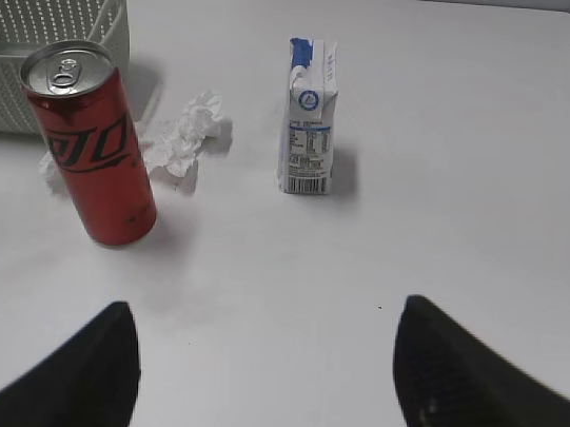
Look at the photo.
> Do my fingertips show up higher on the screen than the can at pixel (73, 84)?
No.
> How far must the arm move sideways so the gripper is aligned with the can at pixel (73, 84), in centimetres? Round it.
Something like 11 centimetres left.
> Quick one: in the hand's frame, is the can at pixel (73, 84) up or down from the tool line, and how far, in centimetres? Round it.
You'd move 3 centimetres up.
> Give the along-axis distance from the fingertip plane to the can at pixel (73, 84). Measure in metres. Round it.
Roughly 0.20 metres ahead of the tips.
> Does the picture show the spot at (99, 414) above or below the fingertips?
In the picture, the spot at (99, 414) is below the fingertips.
